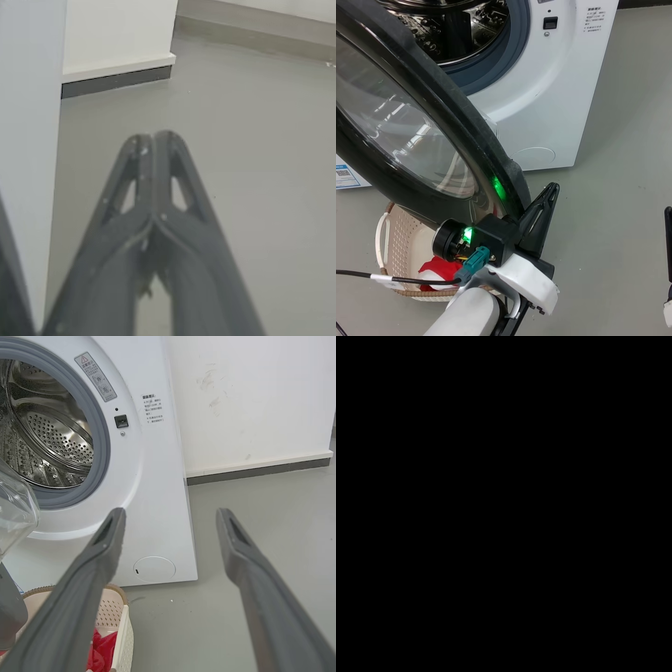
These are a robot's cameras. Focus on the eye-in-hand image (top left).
[request] Can you tell how far the spot at pixel (x=288, y=82) is from the camera? Answer in a sentence.
[reply] The distance between the lens and the spot at pixel (x=288, y=82) is 1.539 m.
[request] Measured from the camera, is the spot at pixel (x=23, y=12) farther than the spot at pixel (x=334, y=164)? (yes/no)
[reply] no
[request] Could you work out the distance between the spot at pixel (x=23, y=12) and the spot at pixel (x=334, y=164)? Reply in plain English.
[reply] Straight-line distance, the spot at pixel (x=23, y=12) to the spot at pixel (x=334, y=164): 0.947 m.
[request] Farther one, the spot at pixel (x=294, y=104) or the spot at pixel (x=248, y=158)? Answer in a sentence.
[reply] Of the spot at pixel (x=294, y=104) and the spot at pixel (x=248, y=158), the more remote from the camera is the spot at pixel (x=294, y=104).
